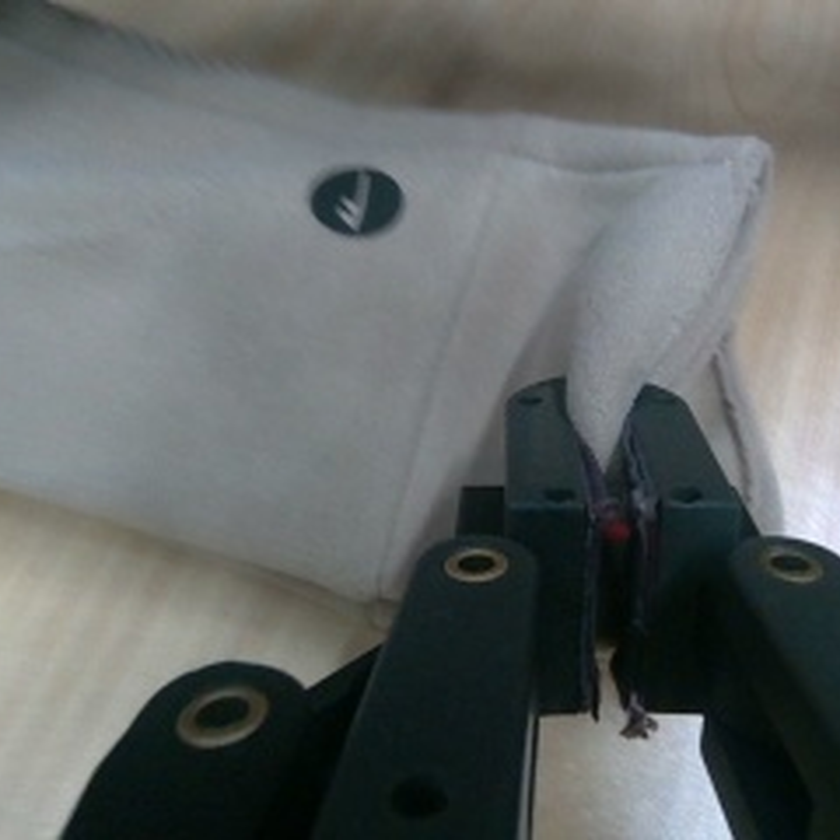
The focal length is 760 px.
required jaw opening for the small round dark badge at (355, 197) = 1.9 cm
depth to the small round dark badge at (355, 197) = 16.1 cm
